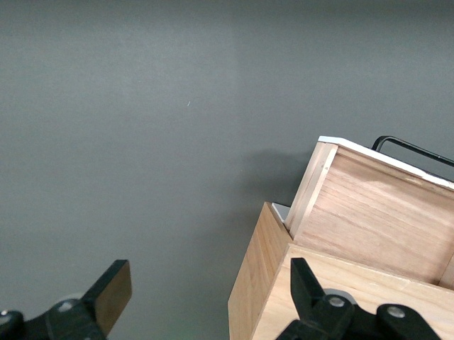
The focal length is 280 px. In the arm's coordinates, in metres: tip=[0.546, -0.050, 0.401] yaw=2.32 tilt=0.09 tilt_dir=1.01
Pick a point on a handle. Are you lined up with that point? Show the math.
Handle: at (380, 141)
Going straight down, the gripper lands at: (219, 168)
Error right in the picture ≈ 0.246 m
Error up in the picture ≈ 0.061 m
Picture right, in the arm's axes = (cos(yaw), sin(yaw)) = (cos(2.32), sin(2.32)) = (-0.681, 0.732)
Picture up, in the arm's axes = (-sin(yaw), cos(yaw)) = (-0.732, -0.681)
Move = error right · picture right + error up · picture up = 0.246 · (-0.681, 0.732) + 0.061 · (-0.732, -0.681) = (-0.212, 0.139) m
New position = tip + move = (0.546, -0.050) + (-0.212, 0.139) = (0.334, 0.089) m
Length of the move = √((-0.212)² + 0.139²) = 0.254 m
Lined up (within 0.02 m)? 0.254 ≥ 0.02, so no
